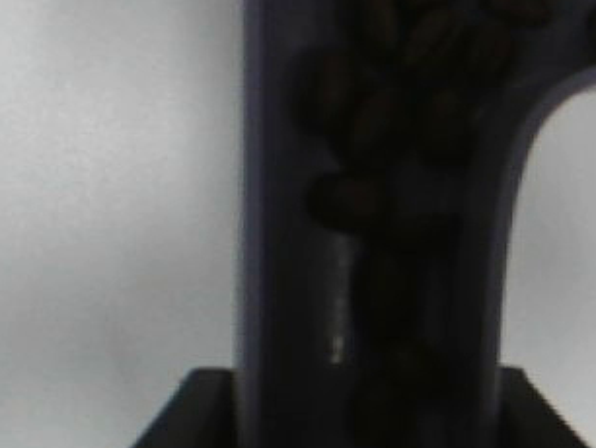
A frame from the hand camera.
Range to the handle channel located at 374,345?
approx. 12.2 cm
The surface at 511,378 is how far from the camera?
approx. 11.3 cm
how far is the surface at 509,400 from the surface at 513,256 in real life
approx. 6.6 cm
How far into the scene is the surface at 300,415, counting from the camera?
approx. 12.2 cm
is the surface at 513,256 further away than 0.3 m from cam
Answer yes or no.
no
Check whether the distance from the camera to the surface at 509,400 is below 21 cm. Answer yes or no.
yes
